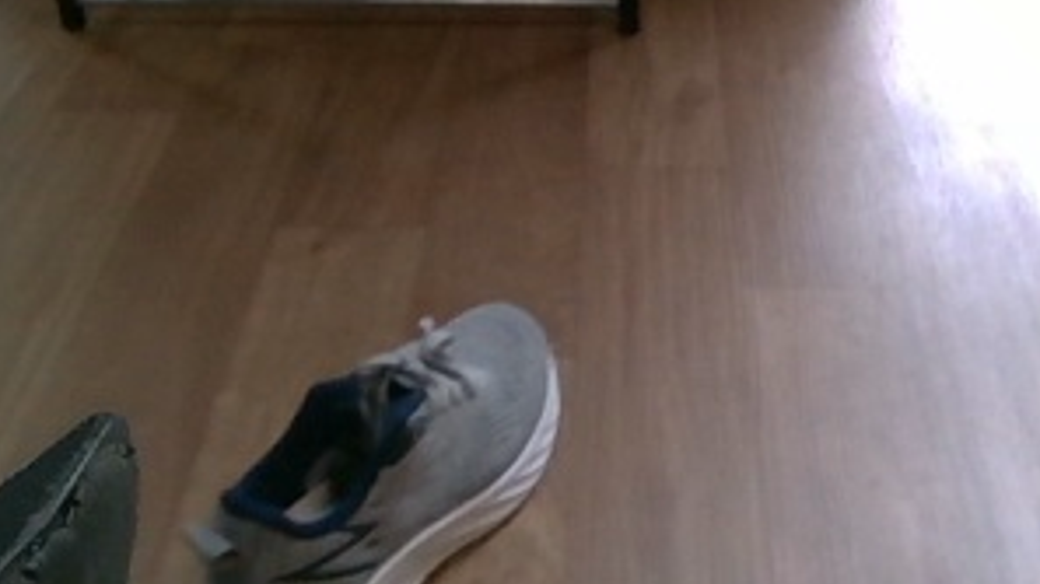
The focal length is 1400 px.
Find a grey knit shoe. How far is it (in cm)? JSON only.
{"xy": [411, 452], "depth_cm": 64.6}
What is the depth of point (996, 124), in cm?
107.0
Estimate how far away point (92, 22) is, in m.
1.197
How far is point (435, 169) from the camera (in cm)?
100.6
